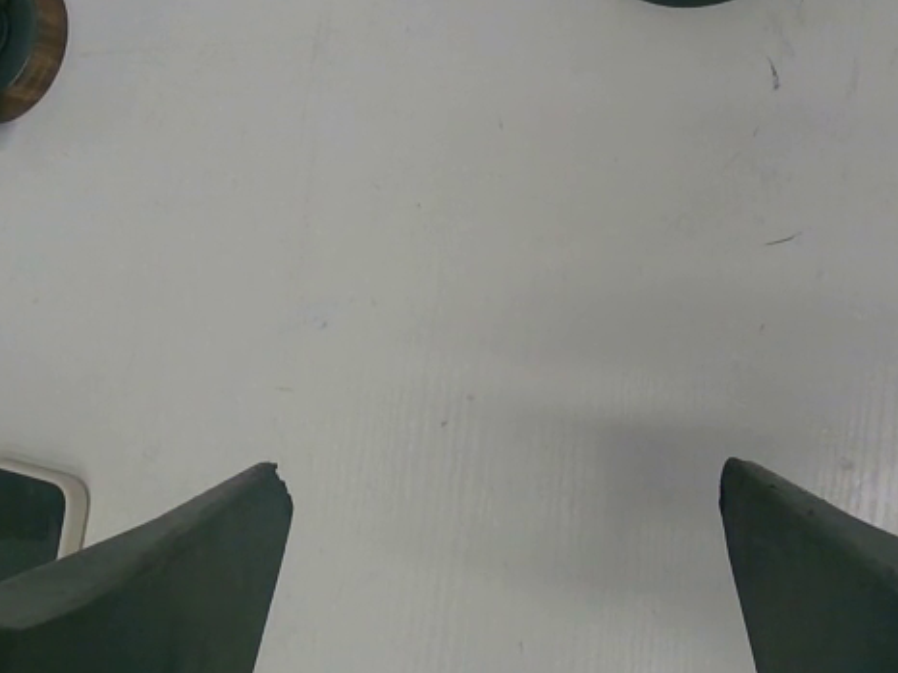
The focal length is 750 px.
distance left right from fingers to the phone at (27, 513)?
left by 25.2 cm
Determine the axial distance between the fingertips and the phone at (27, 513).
11.7 cm
